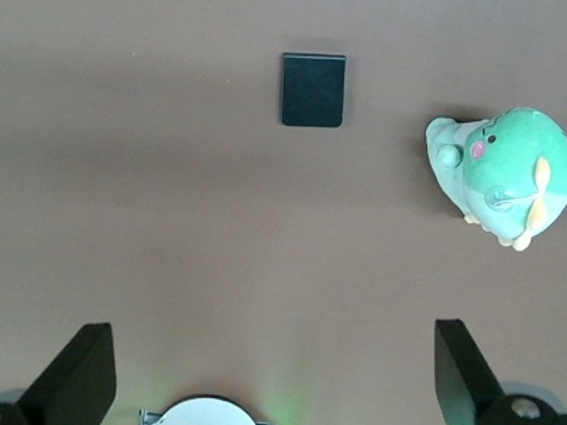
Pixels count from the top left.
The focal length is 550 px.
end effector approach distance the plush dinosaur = 32.3 cm.
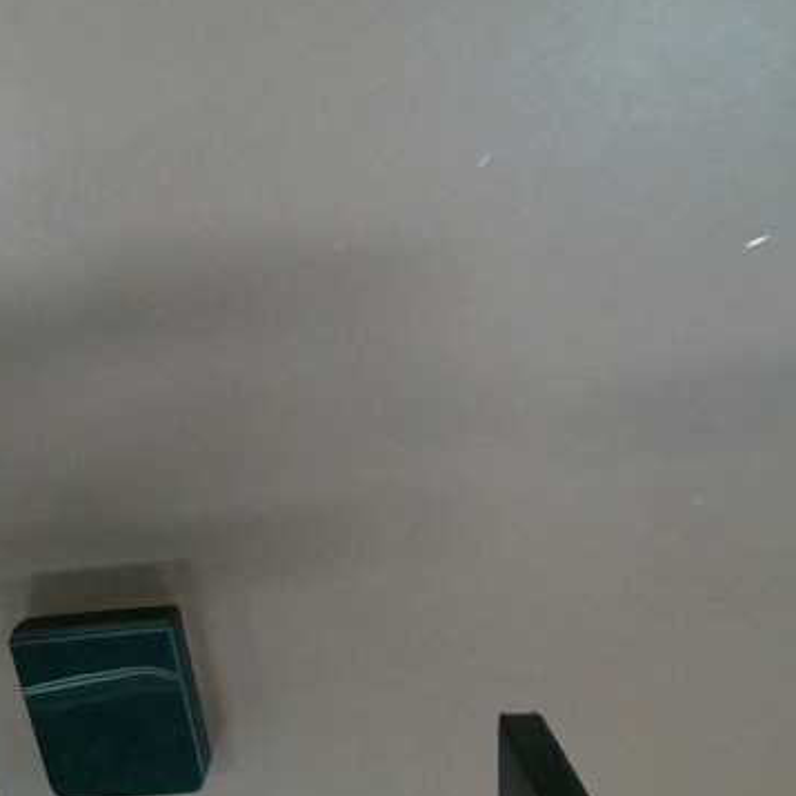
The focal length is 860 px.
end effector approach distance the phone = 19.0 cm.
